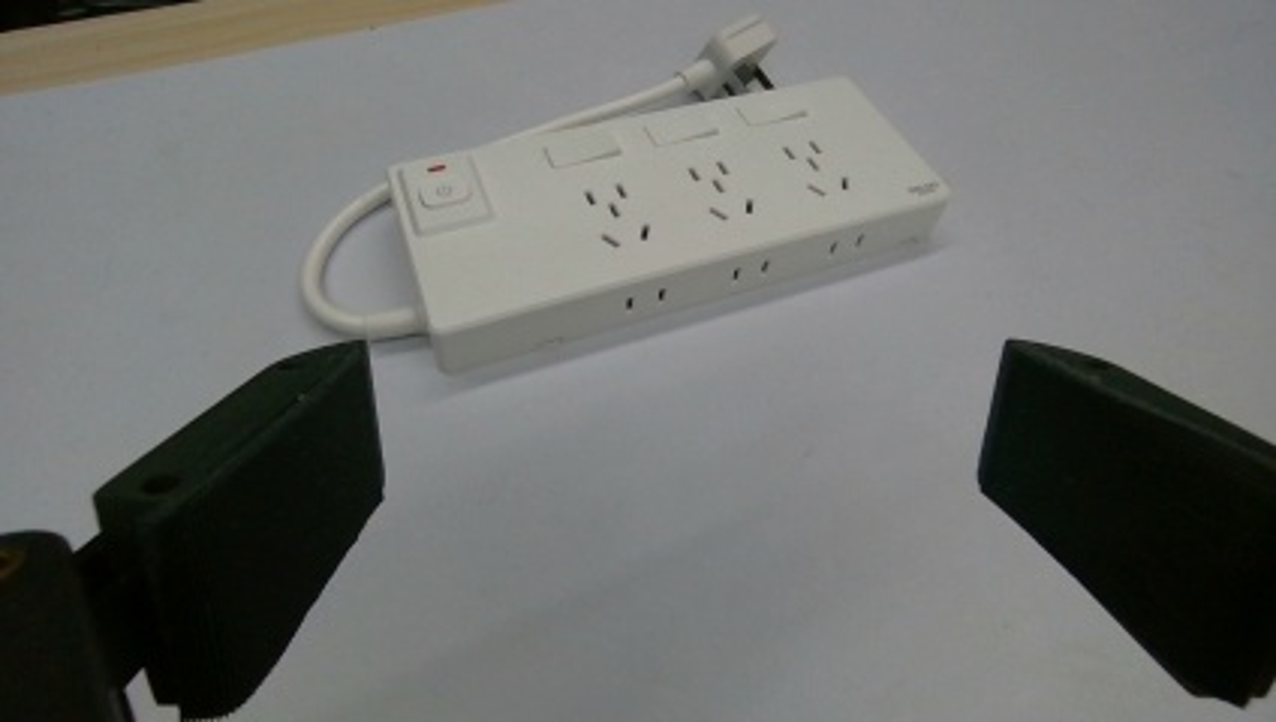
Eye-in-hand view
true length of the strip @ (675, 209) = 25.1 centimeters.
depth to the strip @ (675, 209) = 25.1 centimeters.
